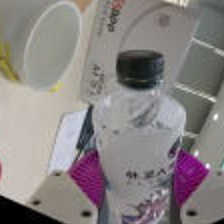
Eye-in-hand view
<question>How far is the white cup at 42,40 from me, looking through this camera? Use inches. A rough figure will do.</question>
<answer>7 in</answer>
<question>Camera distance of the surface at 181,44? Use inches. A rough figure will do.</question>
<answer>13 in</answer>
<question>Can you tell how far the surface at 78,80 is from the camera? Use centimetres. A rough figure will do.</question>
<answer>45 cm</answer>
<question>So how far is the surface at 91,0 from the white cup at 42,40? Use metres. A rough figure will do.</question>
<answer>0.19 m</answer>
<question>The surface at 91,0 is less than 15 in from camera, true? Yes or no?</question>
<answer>yes</answer>
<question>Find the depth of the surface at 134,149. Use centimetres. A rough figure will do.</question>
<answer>9 cm</answer>
